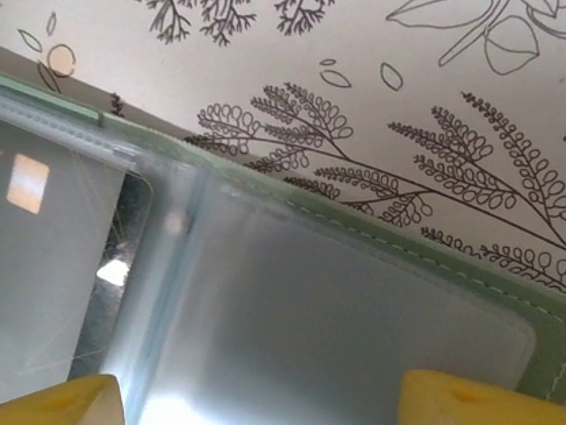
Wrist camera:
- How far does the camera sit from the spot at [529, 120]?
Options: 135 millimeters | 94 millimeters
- 94 millimeters
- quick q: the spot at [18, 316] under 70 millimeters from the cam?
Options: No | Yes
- No
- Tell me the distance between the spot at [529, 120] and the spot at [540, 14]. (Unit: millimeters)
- 18 millimeters.
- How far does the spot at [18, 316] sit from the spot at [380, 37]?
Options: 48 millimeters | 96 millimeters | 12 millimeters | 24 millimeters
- 96 millimeters
